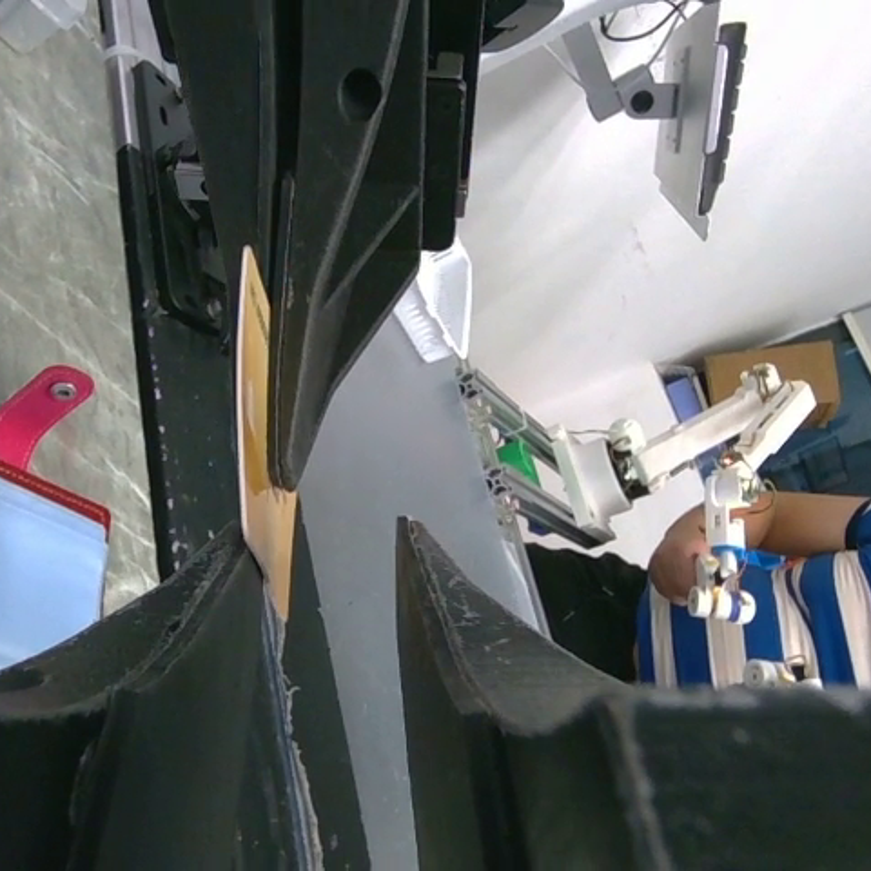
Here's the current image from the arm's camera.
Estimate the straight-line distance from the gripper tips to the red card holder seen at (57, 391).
0.194 metres.
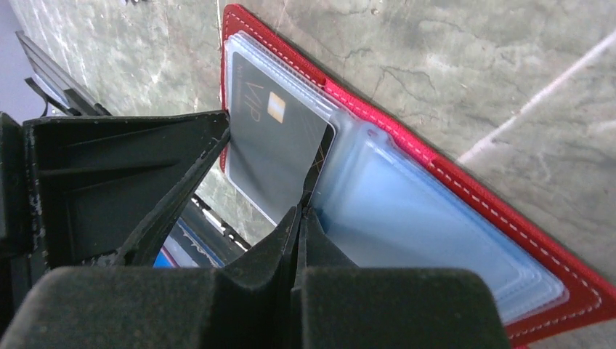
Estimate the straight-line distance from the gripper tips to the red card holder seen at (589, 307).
0.105 metres.
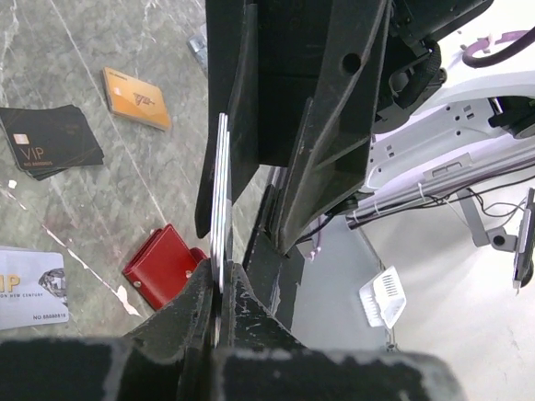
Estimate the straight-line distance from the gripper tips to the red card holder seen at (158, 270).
0.242 metres.
